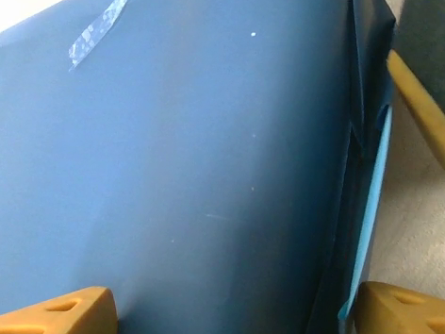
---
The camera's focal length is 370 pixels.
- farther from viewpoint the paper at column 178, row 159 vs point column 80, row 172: Point column 80, row 172.
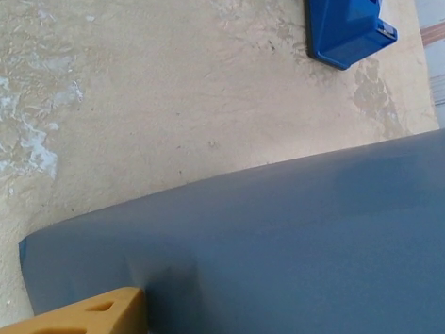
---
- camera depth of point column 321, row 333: 2.4 in.
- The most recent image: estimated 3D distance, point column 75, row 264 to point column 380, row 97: 16.4 in.
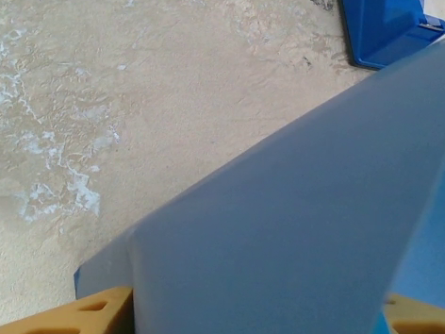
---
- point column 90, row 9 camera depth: 9.6 in.
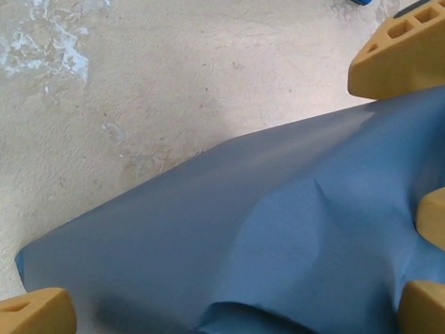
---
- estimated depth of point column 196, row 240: 3.5 in.
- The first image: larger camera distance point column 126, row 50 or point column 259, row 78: Point column 126, row 50.
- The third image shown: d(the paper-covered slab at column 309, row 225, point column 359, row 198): 0.4 in.
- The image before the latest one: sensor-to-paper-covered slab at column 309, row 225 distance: 2.5 in.
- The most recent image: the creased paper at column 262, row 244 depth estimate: 3.2 in.
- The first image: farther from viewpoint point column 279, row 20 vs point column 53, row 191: Point column 53, row 191.
